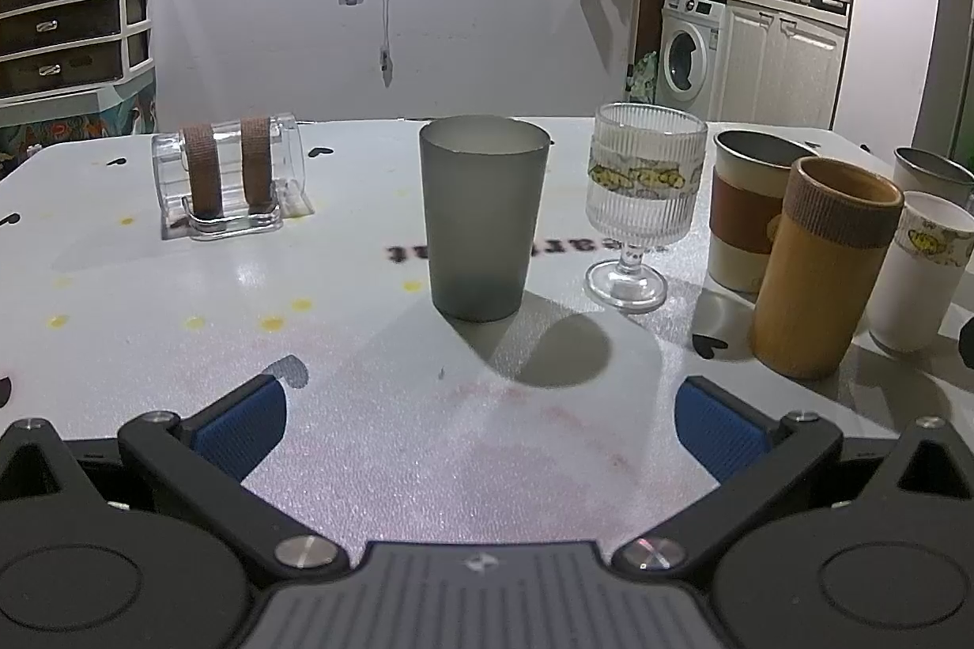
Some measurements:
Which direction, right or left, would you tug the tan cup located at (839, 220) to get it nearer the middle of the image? Left
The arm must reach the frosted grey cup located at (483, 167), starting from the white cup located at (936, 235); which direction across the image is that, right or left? Left
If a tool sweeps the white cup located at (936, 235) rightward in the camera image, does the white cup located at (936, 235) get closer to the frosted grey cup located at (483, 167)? No
